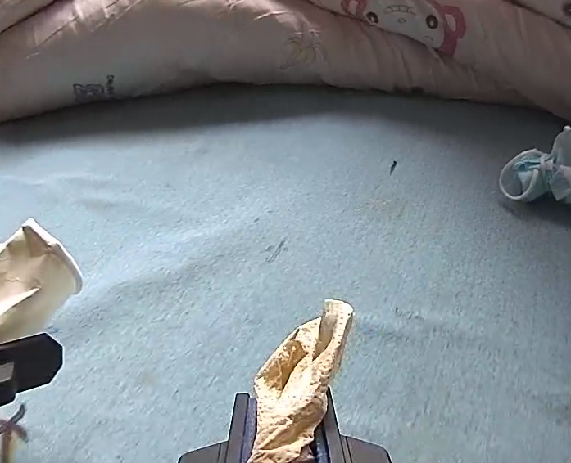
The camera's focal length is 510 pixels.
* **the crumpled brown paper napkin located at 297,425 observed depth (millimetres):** 96
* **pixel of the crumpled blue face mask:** 555,176
